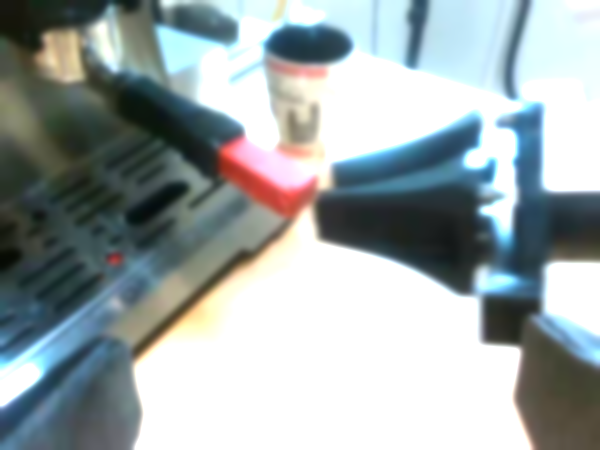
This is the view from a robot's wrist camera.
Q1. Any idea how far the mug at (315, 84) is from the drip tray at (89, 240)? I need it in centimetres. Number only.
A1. 22.4

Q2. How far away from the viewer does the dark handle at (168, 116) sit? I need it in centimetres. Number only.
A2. 29.5

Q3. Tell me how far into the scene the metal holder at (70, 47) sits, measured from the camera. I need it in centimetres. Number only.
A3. 31.0

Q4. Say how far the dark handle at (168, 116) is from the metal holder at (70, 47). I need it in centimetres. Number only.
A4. 7.1

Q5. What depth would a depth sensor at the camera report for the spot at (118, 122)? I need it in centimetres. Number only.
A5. 44.6

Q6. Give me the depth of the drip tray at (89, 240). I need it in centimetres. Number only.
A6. 36.3

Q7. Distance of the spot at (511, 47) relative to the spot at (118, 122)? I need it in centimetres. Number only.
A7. 96.0

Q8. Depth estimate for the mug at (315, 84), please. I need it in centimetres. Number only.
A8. 47.4

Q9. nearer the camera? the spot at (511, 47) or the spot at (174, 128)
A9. spot at (174, 128)

